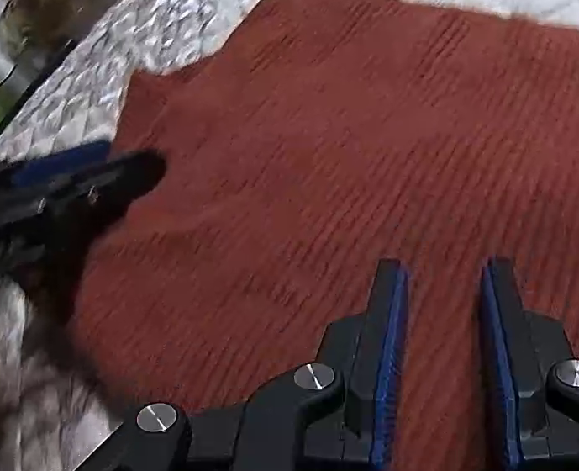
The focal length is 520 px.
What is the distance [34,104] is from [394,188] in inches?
13.69

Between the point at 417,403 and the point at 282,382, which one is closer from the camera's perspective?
the point at 282,382

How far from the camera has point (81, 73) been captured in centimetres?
36.4

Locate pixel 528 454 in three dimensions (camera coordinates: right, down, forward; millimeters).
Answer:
(33, 34, 66)

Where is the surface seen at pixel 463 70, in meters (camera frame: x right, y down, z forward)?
(0.061, -0.059, 0.170)

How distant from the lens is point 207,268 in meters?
0.164

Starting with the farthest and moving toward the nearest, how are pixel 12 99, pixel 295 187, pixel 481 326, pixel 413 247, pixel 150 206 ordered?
pixel 12 99, pixel 150 206, pixel 295 187, pixel 413 247, pixel 481 326

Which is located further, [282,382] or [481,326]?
[481,326]

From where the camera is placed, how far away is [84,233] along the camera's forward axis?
0.200 m

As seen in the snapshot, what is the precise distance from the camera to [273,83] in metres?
0.209

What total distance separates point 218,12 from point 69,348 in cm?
22.3

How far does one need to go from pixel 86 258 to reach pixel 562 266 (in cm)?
16.9

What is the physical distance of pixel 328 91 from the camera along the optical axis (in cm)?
19.1

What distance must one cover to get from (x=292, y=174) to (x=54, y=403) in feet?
0.464

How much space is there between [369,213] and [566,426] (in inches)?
3.53

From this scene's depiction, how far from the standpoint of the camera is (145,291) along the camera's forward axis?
173 mm

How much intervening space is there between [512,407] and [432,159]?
9.1cm

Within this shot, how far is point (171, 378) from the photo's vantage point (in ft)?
0.486

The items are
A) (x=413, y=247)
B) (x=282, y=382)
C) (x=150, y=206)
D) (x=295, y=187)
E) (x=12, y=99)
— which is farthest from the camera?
(x=12, y=99)

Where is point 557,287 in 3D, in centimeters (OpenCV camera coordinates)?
(6.3, 1.4, 11.1)

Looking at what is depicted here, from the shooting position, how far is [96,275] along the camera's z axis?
0.190 m

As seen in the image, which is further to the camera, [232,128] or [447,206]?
[232,128]

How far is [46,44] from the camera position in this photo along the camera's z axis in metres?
0.482
